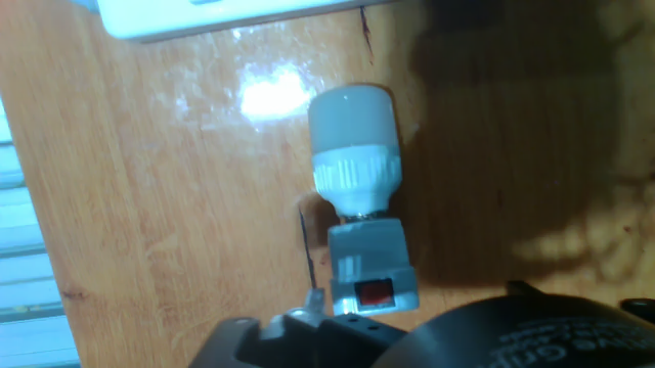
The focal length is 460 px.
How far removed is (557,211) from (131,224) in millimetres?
269

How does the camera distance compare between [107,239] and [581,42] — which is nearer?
[581,42]

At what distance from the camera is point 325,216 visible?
293mm

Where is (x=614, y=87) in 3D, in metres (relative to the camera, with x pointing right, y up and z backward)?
(0.166, 0.058, -0.275)

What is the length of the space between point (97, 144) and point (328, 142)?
14.9 cm

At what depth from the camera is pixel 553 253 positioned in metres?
0.299

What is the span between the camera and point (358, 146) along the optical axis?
0.755ft

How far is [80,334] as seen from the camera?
313 mm

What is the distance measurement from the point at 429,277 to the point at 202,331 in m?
0.156

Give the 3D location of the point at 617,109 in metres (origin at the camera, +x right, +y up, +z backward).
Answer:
(0.170, 0.046, -0.278)

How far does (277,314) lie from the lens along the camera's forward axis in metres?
0.309

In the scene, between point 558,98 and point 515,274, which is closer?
point 558,98

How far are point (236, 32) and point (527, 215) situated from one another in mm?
210

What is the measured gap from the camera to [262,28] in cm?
26.8

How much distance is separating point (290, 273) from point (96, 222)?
0.415 ft

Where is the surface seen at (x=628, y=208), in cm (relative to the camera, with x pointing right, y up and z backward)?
(18.5, -1.4, -29.2)

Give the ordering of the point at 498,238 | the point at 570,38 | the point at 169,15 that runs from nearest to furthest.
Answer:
the point at 169,15 → the point at 570,38 → the point at 498,238

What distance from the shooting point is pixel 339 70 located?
273mm

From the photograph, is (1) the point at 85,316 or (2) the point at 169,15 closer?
(2) the point at 169,15

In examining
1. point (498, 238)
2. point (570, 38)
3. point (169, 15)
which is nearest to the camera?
point (169, 15)

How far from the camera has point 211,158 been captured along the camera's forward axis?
285 mm

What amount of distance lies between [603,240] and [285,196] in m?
0.205

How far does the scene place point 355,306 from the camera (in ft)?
0.736
